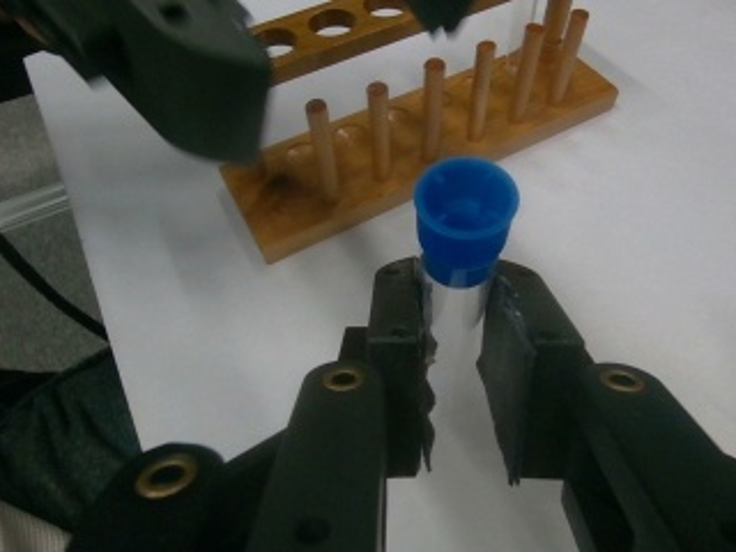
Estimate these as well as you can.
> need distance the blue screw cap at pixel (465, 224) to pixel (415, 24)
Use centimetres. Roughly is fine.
20 centimetres.
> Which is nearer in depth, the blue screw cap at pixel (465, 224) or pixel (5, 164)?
The blue screw cap at pixel (465, 224).
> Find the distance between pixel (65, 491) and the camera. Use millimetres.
287 millimetres.
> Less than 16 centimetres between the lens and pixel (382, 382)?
Yes.
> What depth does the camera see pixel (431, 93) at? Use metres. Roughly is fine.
0.24 metres.
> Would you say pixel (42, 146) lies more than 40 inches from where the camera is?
Yes.
